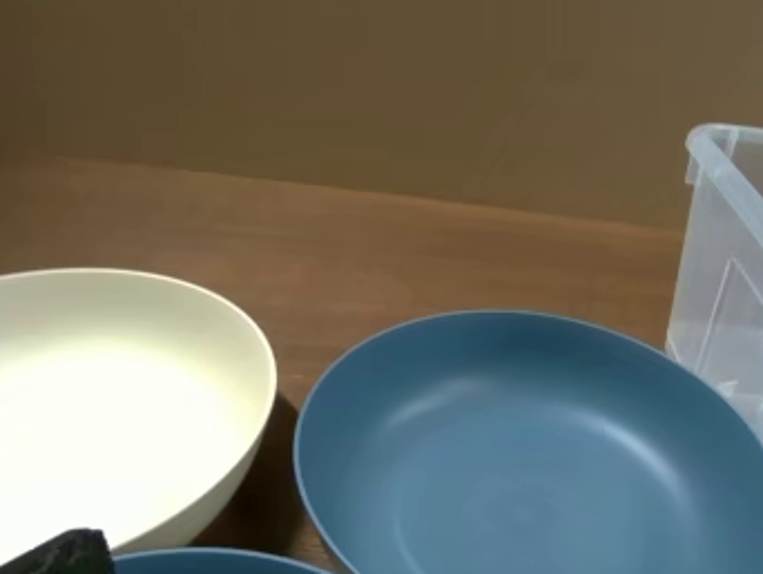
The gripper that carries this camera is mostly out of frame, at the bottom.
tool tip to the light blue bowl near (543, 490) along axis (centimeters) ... 20
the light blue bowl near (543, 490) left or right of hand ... right
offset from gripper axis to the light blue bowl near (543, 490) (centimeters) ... right: 4 / down: 15
